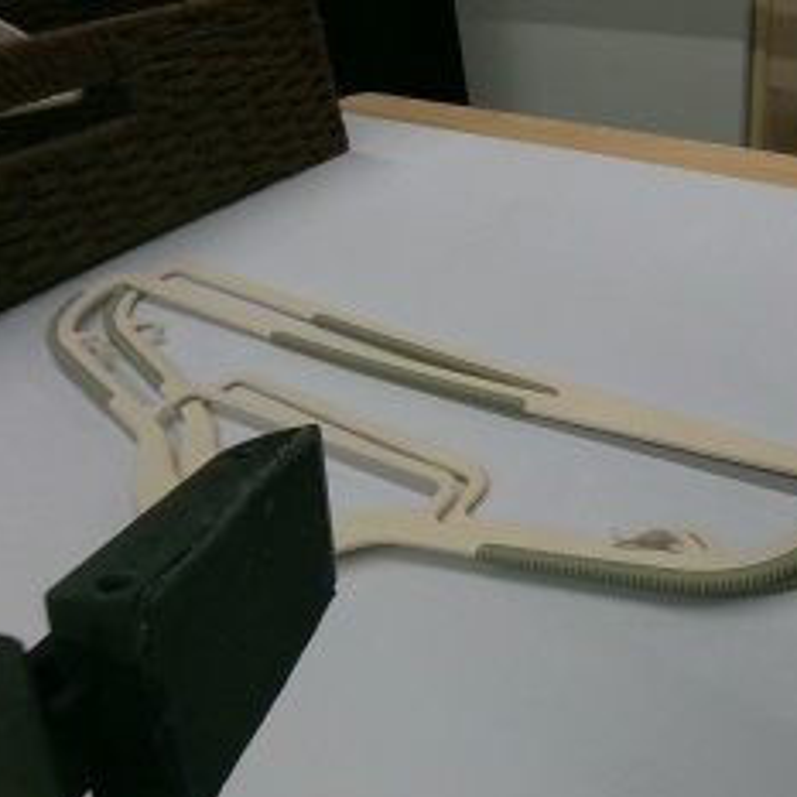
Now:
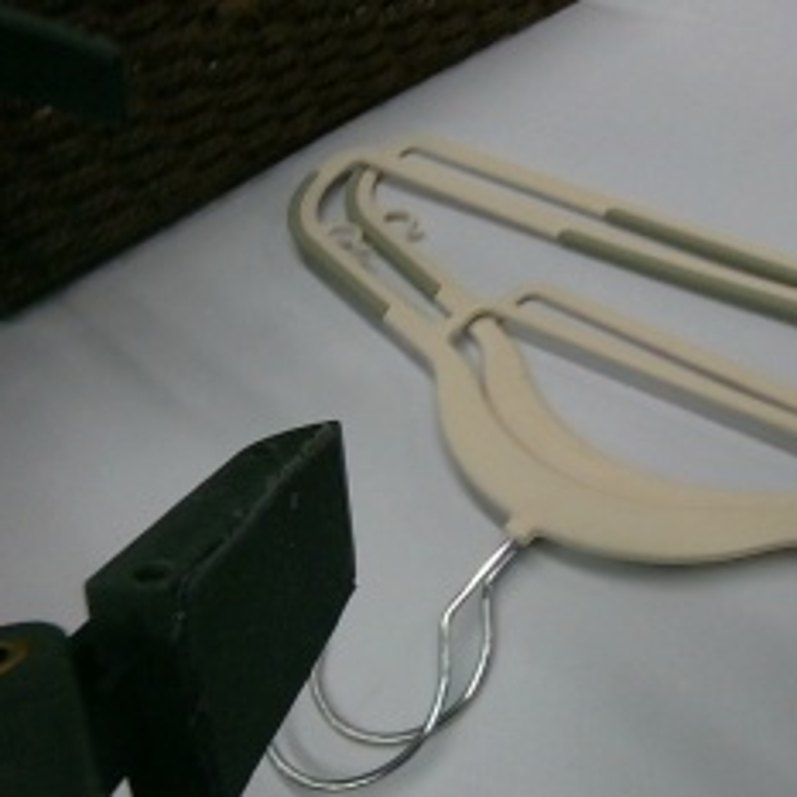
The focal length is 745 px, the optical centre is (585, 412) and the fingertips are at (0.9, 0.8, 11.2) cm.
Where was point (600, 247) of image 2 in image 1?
[300, 344]
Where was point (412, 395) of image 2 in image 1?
[119, 462]
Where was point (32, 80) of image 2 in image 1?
out of view
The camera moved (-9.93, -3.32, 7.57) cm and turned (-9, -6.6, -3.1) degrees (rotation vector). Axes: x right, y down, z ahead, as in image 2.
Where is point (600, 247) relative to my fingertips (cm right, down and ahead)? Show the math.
Match in image 1: (300, 344)
Lens distortion: small
Corrected for the turn = (300, 344) rotated by (9, 6.6, 3.1) degrees = (395, 215)
Shift in x = 395 - 600 = -205 px
Pixels from centre = 395 - 585 = -190 px
Depth = (focal length * move right - pixels from centre * move ahead) / shift = (745 * (-9.93) - (-190) * 7.57) / (-205) = (-7397.85 - (-1438.3)) / (-205) = -5959.55 / (-205) = 29.1 cm
Right of the camera = (x - centre x) * depth / focal length = (600 - 585) * 29.1 / 745 = 0.6 cm
Down from the camera = (y - centre y) * depth / focal length = (247 - 412) * 29.1 / 745 = -6.4 cm
From the fingertips = (right, down, depth) - fingertips = (0.6, -6.4, 29.1) - (0.9, 0.8, 11.2) = (-0.3, -7.2, 17.9) cm
Between the fingers? no
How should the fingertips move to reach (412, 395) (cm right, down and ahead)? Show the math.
Match in image 1: (119, 462)
Lens distortion: small
Corrected for the turn = (119, 462) rotated by (9, 6.6, 3.1) degrees = (230, 324)
Shift in x = 230 - 412 = -182 px
Pixels from centre = 230 - 585 = -355 px
Depth = (focal length * move right - pixels from centre * move ahead) / shift = (745 * (-9.93) - (-355) * 7.57) / (-182) = (-7397.85 - (-2687.35)) / (-182) = -4710.5 / (-182) = 25.9 cm
Right of the camera = (x - centre x) * depth / focal length = (412 - 585) * 25.9 / 745 = -6.0 cm
Down from the camera = (y - centre y) * depth / focal length = (395 - 412) * 25.9 / 745 = -0.6 cm
From the fingertips = (right, down, depth) - fingertips = (-6.0, -0.6, 25.9) - (0.9, 0.8, 11.2) = (-6.9, -1.4, 14.7) cm
Between the fingers? no
